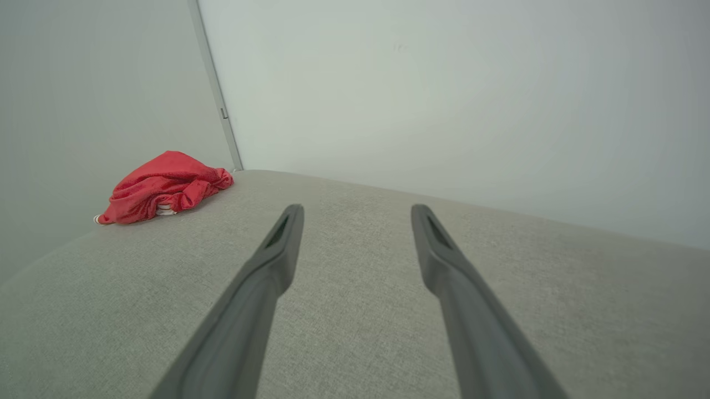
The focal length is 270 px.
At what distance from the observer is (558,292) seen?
25.6 centimetres

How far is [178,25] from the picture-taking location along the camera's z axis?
77.3cm

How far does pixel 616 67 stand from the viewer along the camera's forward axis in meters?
0.407

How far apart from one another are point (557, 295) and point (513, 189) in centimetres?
35.6

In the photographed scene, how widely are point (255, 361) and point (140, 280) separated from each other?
35.8 cm

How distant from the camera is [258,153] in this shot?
96.5 cm

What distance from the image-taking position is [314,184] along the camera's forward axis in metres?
0.557

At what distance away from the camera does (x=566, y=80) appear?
448mm

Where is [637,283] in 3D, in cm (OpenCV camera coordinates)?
(29.1, 8.9, 25.8)

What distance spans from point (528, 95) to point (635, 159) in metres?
0.210

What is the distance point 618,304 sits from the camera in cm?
23.7

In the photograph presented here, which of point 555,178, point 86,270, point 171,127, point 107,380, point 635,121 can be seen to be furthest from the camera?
point 171,127

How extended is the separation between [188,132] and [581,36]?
1.008 meters

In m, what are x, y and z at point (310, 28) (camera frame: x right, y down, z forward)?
(-0.106, -0.420, 0.663)

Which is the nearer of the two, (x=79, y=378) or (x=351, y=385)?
(x=351, y=385)

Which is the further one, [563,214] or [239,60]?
[239,60]

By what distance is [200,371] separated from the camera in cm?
5.3

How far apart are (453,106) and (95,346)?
65.6 centimetres

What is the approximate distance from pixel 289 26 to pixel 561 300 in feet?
2.584

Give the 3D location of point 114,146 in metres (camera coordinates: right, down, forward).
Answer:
(-0.643, -0.135, 0.701)

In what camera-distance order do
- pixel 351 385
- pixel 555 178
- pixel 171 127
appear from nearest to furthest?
pixel 351 385 < pixel 555 178 < pixel 171 127

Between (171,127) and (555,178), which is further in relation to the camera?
(171,127)

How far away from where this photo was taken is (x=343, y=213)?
1.399ft
